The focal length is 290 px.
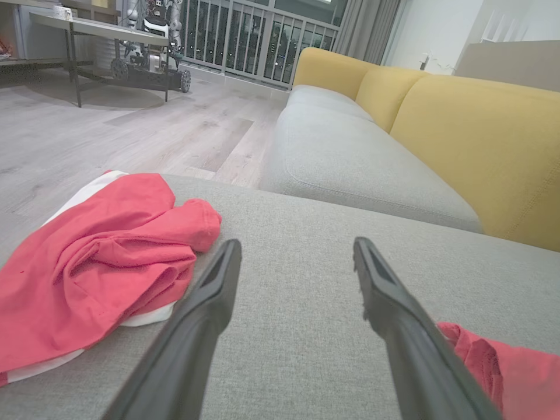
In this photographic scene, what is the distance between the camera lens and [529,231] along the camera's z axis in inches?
24.96

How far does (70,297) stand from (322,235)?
0.866 ft

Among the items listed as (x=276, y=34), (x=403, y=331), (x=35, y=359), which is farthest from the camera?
(x=276, y=34)

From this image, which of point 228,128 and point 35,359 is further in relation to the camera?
point 228,128

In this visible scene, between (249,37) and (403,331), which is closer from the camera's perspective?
(403,331)

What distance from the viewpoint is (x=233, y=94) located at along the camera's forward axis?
284.8 cm

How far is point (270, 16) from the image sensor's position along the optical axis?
295.9 cm

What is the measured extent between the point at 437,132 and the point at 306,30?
2.58 m

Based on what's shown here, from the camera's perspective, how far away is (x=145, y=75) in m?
2.24

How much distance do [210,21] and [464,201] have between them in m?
3.29

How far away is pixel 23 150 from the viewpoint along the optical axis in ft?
3.62

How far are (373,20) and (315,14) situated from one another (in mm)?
611

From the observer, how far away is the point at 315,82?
7.933ft

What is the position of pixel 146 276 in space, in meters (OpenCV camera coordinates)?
(-0.101, 0.050, 0.220)

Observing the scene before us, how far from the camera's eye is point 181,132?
5.348 feet

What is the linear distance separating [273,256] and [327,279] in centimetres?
6.3

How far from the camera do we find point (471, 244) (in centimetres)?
44.0

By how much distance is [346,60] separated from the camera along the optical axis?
2.31 metres

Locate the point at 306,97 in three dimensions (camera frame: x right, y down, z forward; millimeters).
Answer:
(163, -696, 1740)

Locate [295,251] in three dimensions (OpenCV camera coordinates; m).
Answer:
(0.018, 0.048, 0.330)

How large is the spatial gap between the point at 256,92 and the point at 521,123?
284.7 centimetres

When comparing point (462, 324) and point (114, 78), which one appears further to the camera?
point (114, 78)

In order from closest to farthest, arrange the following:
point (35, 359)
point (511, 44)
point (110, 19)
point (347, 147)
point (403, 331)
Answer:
point (403, 331) → point (35, 359) → point (347, 147) → point (511, 44) → point (110, 19)
